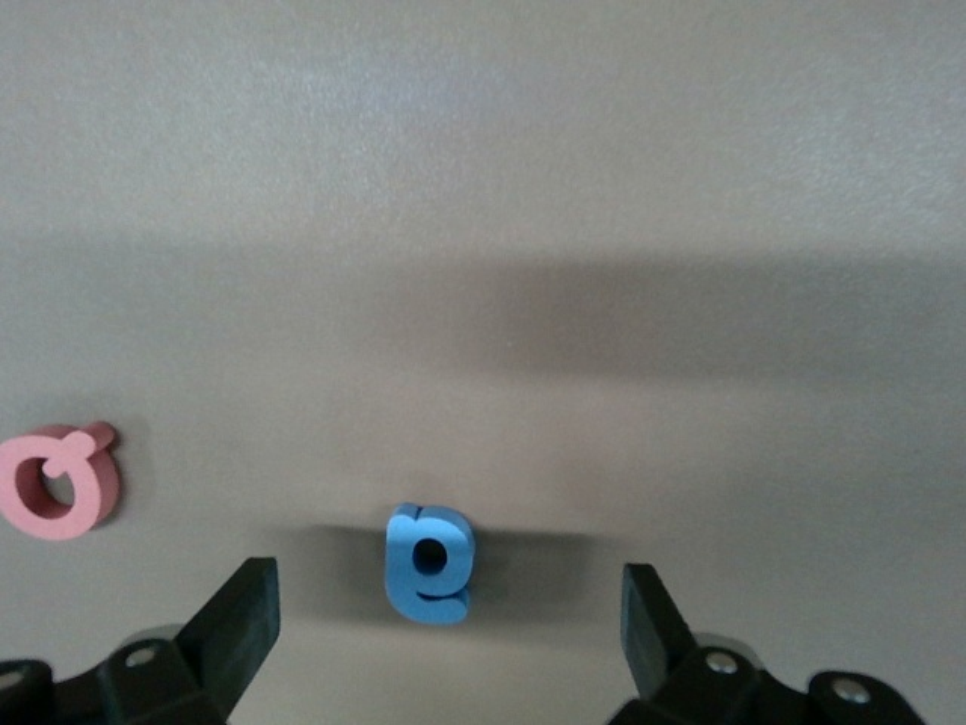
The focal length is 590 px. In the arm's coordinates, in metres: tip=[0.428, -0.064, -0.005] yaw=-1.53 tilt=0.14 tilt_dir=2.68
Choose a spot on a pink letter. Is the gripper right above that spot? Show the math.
Pink letter: at (59, 481)
Spot straight below the gripper: (451, 590)
Offset right in the image ≈ -0.114 m
Offset up in the image ≈ 0.031 m
Image right, in the arm's axes = (cos(yaw), sin(yaw)) = (cos(-1.53), sin(-1.53)) = (0.041, -0.999)
Image up, in the arm's axes = (-sin(yaw), cos(yaw)) = (0.999, 0.041)
Move = offset right × image right + offset up × image up = -0.114 × (0.041, -0.999) + 0.031 × (0.999, 0.041) = (0.026, 0.115) m
Target = tip + move = (0.428, -0.064) + (0.026, 0.115) = (0.454, 0.051) m
Length of the move = √(0.026² + 0.115²) = 0.118 m
Lined up (within 0.02 m)? 0.118 ≥ 0.02, so no
